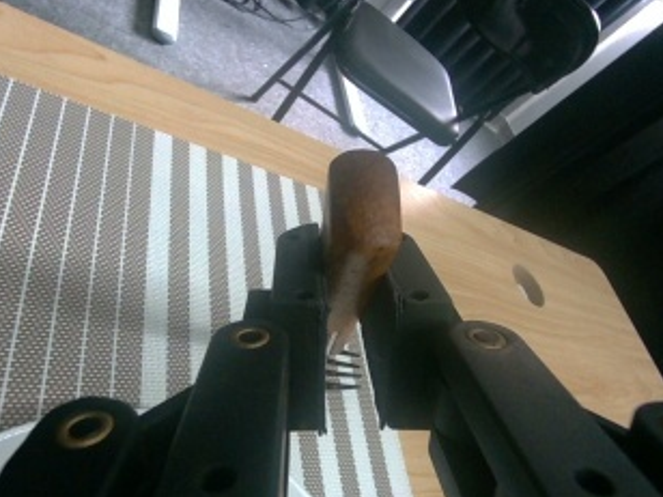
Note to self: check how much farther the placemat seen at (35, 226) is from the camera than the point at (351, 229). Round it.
5 in
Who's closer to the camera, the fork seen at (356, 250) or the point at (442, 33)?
the fork seen at (356, 250)
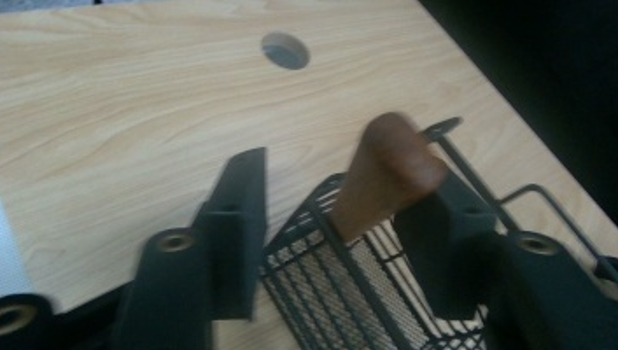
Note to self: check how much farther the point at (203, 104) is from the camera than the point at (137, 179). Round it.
2 in
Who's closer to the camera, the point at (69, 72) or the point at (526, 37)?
the point at (69, 72)
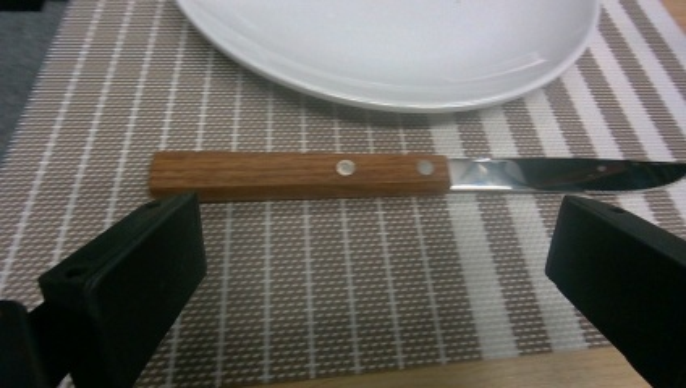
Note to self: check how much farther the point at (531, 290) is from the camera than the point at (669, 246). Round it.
2 in
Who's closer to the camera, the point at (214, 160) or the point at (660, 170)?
the point at (214, 160)
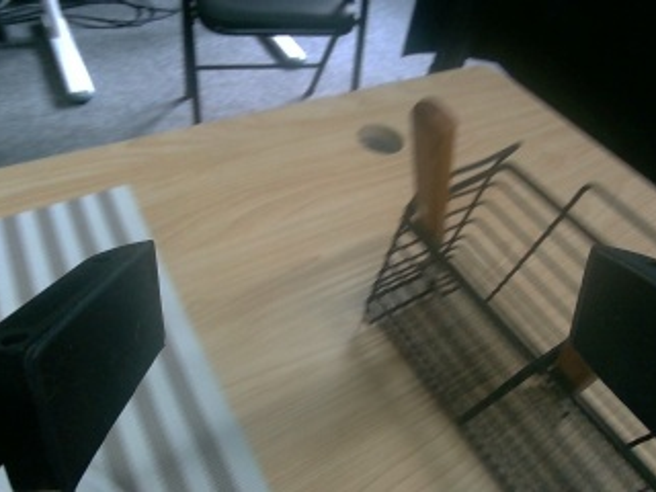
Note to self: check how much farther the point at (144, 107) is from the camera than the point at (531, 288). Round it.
41 in
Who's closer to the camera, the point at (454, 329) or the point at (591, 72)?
the point at (454, 329)
